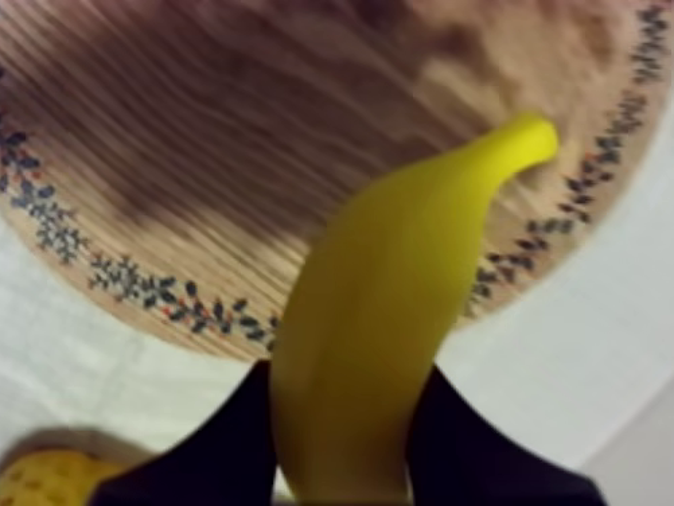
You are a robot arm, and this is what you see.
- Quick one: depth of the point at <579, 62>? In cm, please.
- I'd estimate 19.0 centimetres.
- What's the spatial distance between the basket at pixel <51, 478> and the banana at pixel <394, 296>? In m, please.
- 0.248 metres
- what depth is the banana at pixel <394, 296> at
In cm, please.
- Looks like 9.2 centimetres.
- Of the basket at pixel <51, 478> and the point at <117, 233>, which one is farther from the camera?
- The basket at pixel <51, 478>, by depth.
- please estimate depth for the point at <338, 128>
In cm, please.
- Roughly 19.3 centimetres.
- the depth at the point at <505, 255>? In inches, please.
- The depth is 9.1 inches.
